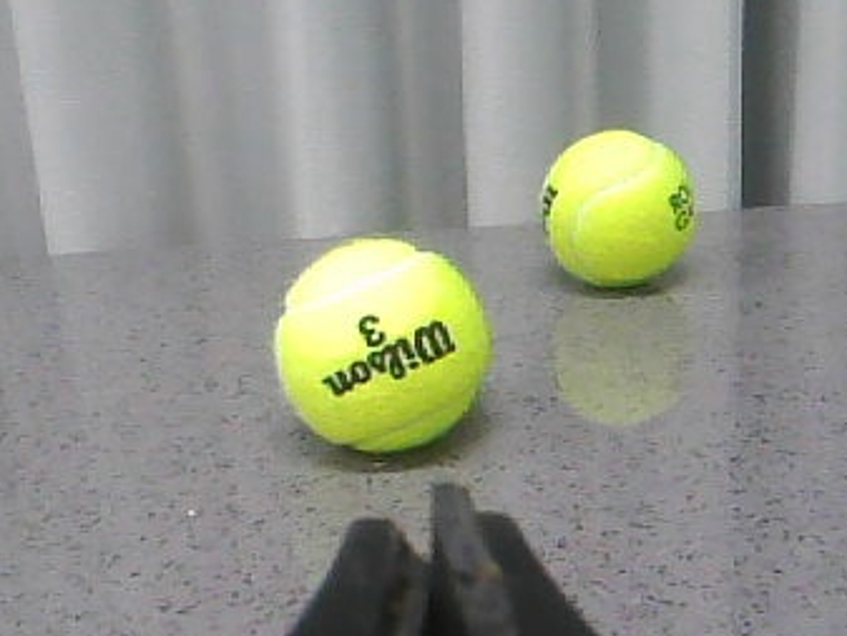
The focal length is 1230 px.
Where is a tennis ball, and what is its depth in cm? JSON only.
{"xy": [385, 340], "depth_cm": 36.4}
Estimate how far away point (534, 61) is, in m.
0.649
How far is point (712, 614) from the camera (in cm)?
29.6
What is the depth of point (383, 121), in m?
0.668
